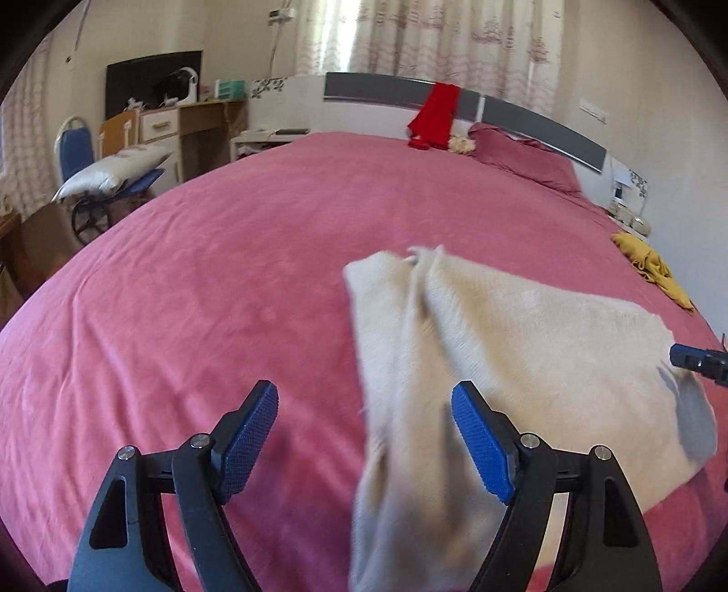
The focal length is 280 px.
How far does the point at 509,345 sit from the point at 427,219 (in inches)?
11.01

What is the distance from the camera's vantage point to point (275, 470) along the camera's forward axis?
5.11 inches

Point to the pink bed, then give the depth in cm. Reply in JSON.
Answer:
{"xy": [228, 273], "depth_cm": 25.7}

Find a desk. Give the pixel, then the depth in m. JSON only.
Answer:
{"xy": [191, 119], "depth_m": 1.296}

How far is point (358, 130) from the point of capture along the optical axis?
5.177 feet

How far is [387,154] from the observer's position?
2.858ft

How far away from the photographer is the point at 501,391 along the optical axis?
155 mm

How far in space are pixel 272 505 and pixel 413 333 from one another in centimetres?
13.9

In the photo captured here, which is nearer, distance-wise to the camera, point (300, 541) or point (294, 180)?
point (300, 541)

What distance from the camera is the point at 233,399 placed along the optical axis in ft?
0.518

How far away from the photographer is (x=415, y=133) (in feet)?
4.150

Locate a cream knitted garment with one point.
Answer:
(523, 346)

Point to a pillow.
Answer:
[109, 173]

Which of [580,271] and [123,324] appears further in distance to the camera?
[580,271]

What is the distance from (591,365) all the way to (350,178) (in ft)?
1.806

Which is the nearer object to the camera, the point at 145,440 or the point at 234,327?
the point at 145,440

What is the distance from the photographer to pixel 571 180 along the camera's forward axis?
108.5 centimetres

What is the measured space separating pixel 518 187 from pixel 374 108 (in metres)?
1.147

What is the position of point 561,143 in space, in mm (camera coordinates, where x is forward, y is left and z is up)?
(1125, -1180, 956)

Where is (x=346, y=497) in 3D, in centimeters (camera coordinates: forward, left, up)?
(12.3, 0.8, -10.2)

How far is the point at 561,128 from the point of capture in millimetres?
1080
